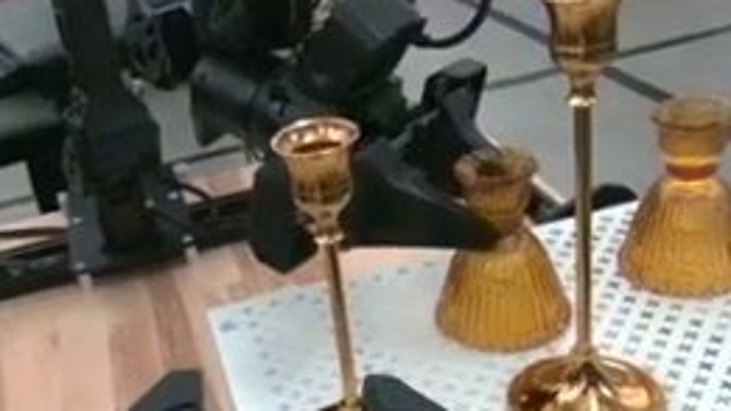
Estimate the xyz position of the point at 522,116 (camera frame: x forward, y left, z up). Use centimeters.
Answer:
(331.8, -52.2, 30.5)

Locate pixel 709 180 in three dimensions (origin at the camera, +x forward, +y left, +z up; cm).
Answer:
(51.6, -17.6, 1.2)

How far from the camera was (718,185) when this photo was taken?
51.8 centimetres

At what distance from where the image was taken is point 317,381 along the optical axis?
472mm

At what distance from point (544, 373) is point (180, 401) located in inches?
14.72

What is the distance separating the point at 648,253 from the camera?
0.52 m

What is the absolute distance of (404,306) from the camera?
1.731ft

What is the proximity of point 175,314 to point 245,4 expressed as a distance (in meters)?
0.38

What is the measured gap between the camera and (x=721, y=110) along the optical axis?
1.669 feet

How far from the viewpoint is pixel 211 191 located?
1.00 meters

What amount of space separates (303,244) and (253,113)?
0.10 m

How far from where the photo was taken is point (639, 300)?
1.680 feet

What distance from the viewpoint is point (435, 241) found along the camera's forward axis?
1.579 feet

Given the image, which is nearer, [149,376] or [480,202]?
[480,202]

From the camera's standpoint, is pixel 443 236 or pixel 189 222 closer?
pixel 443 236

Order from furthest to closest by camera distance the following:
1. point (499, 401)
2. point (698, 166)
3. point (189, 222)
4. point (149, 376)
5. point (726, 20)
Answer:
point (726, 20), point (189, 222), point (149, 376), point (698, 166), point (499, 401)

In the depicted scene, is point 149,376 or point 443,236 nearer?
point 443,236

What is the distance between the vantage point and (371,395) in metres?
0.10

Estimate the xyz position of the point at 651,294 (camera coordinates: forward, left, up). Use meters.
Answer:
(0.517, -0.149, -0.049)

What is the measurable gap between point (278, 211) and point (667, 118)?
21.3 cm

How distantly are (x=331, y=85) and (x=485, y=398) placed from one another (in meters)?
0.18

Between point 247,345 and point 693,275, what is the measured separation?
0.784 feet

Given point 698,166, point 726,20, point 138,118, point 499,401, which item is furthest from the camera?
point 726,20
